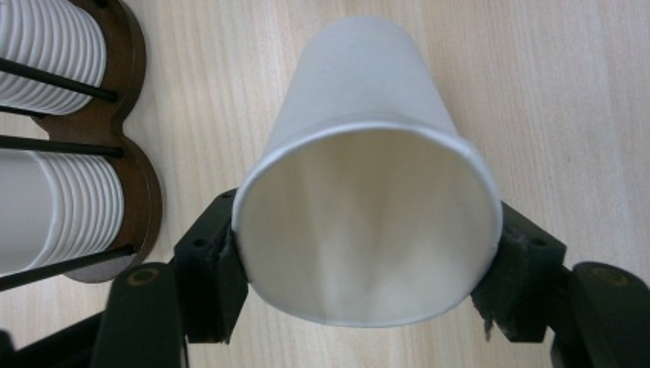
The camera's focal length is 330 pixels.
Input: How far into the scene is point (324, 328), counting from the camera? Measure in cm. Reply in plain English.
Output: The range from the camera to point (324, 328) is 19.8cm.
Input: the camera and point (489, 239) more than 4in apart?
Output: nope
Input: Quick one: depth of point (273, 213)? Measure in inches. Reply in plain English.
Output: In this image, the depth of point (273, 213) is roughly 2.9in.
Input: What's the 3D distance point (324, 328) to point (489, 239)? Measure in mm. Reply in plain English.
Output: A straight line from point (324, 328) to point (489, 239) would be 151mm long.
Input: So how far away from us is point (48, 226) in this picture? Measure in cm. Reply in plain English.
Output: The z-distance from the camera to point (48, 226) is 17.3cm.
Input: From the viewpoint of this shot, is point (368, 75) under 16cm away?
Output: yep
